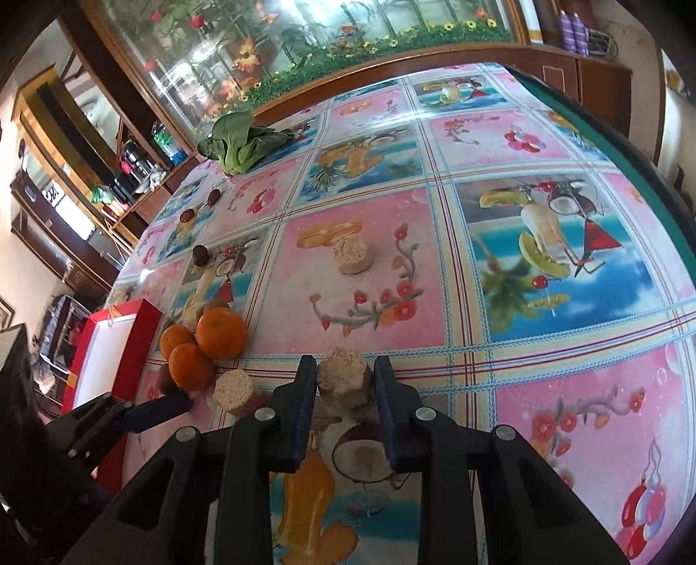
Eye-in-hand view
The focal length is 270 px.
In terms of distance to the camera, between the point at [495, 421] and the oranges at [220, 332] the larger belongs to the oranges at [220, 332].
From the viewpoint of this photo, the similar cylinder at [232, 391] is 13.7 cm away.
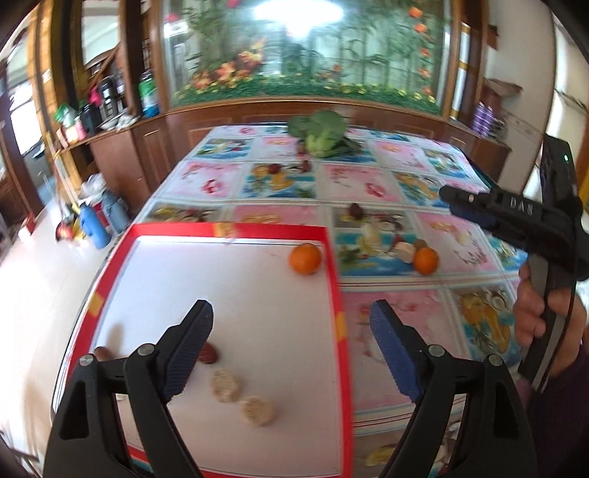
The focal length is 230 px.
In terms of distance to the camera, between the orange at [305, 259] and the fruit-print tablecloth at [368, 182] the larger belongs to the fruit-print tablecloth.
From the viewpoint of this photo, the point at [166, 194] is 35.8 cm away.
